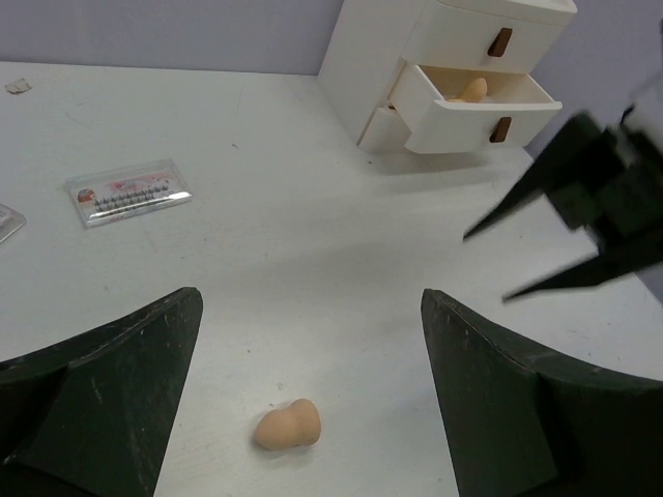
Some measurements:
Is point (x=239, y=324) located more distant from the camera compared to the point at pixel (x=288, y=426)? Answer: Yes.
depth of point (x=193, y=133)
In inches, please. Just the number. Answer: 21.4
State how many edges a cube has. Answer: 12 edges
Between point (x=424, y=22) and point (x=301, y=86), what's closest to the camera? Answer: point (x=424, y=22)
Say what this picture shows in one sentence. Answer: Dark gripper fingers reach over a white table holding a tan, rounded object and a flat clear case, with a white drawer unit with one open drawer at the back.
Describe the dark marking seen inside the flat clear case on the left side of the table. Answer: A row of dark, repeated slanted shapes
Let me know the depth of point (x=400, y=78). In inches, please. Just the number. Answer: 21.5
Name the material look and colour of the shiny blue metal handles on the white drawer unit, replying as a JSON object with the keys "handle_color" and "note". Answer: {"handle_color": "brown", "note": "The handles are not shiny blue metal; they are brown tabs."}
